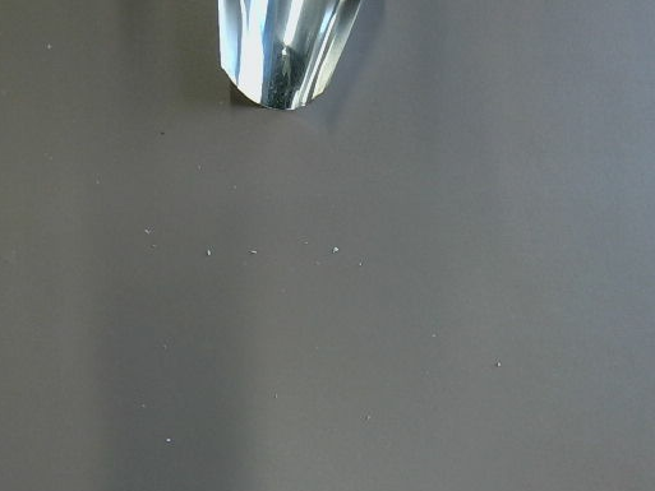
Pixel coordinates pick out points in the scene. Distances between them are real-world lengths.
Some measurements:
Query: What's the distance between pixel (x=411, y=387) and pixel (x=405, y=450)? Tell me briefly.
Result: About 1.5 inches.
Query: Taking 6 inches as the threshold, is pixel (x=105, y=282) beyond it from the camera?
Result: yep
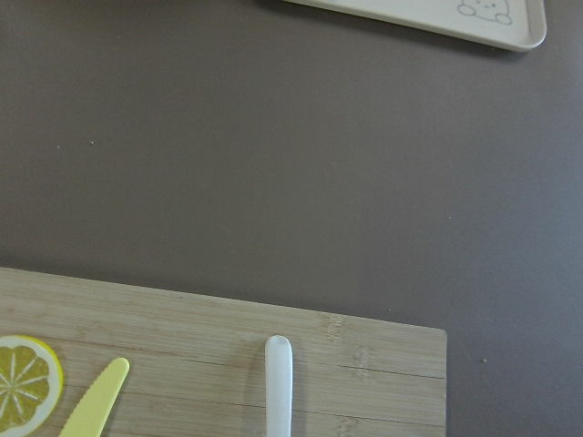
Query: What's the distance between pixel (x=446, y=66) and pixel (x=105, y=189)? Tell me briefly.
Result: About 12.4 inches.
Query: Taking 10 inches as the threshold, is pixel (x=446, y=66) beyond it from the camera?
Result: yep
